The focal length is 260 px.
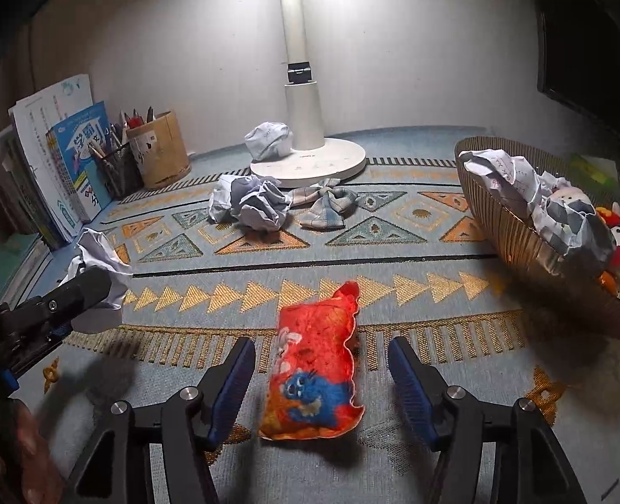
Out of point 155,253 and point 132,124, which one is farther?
point 132,124

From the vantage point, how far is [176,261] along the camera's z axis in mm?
224

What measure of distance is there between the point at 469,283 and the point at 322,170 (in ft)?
0.662

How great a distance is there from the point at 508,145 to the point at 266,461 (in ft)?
1.199

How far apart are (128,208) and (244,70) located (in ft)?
0.969

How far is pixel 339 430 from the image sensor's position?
0.081 meters

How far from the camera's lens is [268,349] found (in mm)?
147

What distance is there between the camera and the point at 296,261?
8.00 inches

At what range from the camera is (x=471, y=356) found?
124 millimetres

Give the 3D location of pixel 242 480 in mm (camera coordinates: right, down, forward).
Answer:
(-36, 112, 88)

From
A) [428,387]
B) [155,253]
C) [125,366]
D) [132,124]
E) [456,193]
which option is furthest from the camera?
[132,124]

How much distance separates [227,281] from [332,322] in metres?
0.111

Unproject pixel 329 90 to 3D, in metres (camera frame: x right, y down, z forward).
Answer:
(0.028, -0.264, 0.360)

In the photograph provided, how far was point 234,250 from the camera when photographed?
0.738 ft

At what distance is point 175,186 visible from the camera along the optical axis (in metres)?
0.373

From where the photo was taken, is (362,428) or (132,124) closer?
(362,428)

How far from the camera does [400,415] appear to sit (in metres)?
0.107
